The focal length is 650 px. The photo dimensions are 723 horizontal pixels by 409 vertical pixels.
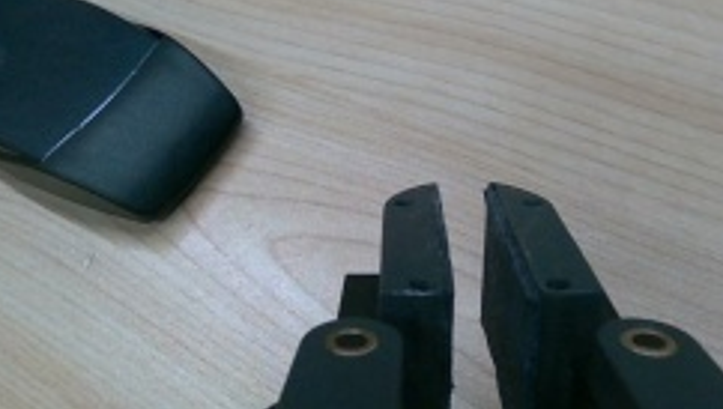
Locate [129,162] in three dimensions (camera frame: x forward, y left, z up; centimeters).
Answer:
(15.8, 5.4, 1.0)

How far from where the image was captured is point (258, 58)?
0.611 ft

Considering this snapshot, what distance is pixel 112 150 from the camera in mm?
159

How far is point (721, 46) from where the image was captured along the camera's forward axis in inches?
6.39

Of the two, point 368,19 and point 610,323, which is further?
point 368,19

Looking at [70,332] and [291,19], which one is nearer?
[70,332]

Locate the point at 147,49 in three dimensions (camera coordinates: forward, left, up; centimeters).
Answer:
(16.9, 5.4, 4.0)

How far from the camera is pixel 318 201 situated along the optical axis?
0.523 ft

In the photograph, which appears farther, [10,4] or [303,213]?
[10,4]

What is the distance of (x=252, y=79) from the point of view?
0.183 metres

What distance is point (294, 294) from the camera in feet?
0.487

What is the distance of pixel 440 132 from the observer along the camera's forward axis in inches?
6.43

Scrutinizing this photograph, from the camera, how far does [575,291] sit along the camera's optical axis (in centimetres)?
7.3

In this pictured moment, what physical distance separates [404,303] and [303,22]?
134mm

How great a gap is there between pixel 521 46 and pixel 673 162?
0.169ft

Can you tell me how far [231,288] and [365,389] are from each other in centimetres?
9.4

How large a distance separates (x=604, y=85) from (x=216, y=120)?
9.9 centimetres

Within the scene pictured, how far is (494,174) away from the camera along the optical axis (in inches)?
6.10

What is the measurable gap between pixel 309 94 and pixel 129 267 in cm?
6.3

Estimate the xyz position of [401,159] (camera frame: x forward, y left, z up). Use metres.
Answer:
(0.162, -0.010, 0.011)

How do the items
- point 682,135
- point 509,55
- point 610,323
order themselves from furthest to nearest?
point 509,55 > point 682,135 > point 610,323

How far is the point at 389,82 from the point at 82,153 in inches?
3.08

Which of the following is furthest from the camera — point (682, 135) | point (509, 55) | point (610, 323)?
point (509, 55)
